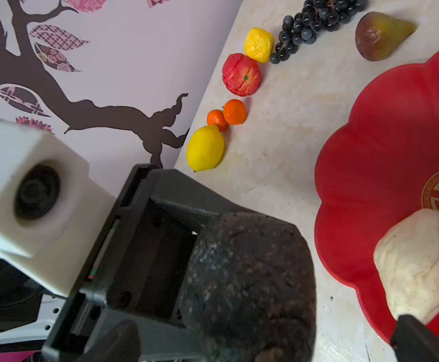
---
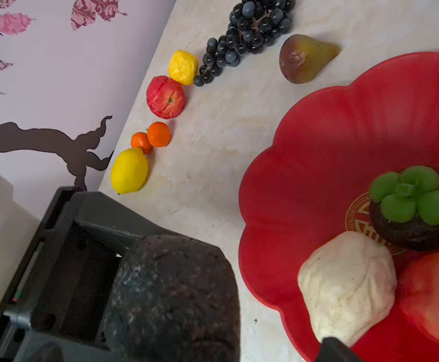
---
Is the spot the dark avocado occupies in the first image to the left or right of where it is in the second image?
right

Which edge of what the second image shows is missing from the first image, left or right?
right

